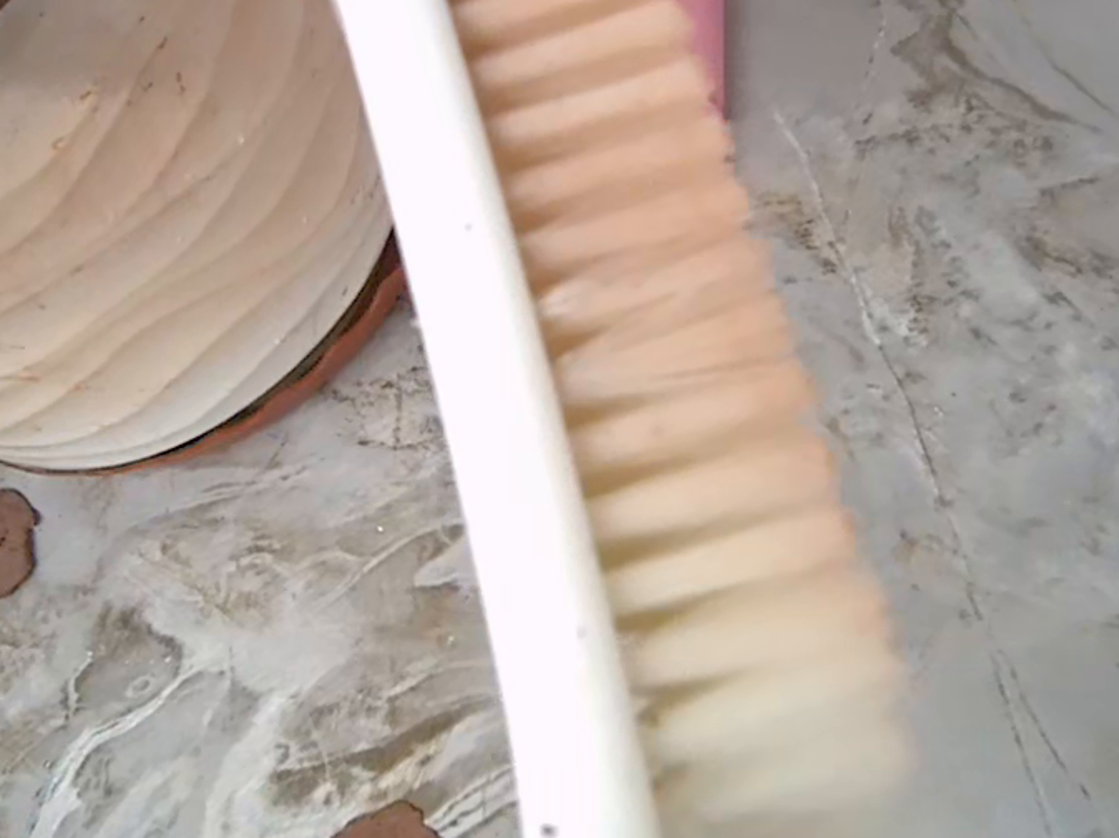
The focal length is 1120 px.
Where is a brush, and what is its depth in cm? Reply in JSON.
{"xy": [698, 679], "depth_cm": 8.8}
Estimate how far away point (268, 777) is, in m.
0.325
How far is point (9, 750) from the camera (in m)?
0.343
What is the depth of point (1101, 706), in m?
0.291
